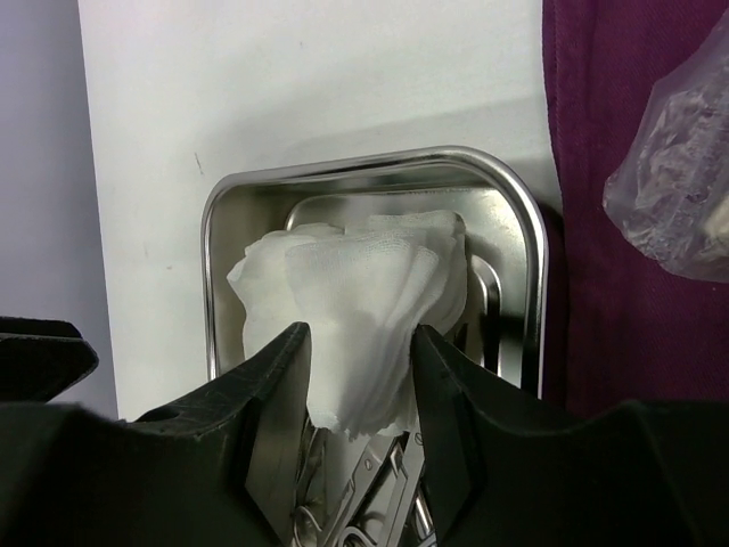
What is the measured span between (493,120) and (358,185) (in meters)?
0.062

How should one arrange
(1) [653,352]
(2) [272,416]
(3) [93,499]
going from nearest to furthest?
1. (3) [93,499]
2. (2) [272,416]
3. (1) [653,352]

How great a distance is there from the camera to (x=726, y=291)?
113 mm

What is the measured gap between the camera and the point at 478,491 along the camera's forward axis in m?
0.064

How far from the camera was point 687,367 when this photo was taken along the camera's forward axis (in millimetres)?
118

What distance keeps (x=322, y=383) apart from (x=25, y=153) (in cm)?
44.1

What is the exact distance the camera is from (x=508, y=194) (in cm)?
10.9

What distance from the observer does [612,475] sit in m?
0.035

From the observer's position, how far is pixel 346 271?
14.7 cm

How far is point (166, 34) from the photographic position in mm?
311

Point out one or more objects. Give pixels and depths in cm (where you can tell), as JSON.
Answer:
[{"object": "crumpled clear plastic bag", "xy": [685, 182]}, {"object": "instruments", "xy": [376, 503], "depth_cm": 20.0}, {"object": "cloth", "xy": [592, 286], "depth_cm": 13.2}, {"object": "gauze", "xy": [352, 286], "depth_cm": 14.4}]

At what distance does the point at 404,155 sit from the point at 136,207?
316 mm

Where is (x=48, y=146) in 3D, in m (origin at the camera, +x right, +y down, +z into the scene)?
(-0.305, -0.122, 0.432)

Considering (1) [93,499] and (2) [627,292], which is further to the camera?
(2) [627,292]

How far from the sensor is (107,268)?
430 millimetres

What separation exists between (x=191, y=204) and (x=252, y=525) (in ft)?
0.866

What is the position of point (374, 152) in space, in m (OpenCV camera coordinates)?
(0.005, -0.052, 0.194)

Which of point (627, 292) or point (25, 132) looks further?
point (25, 132)
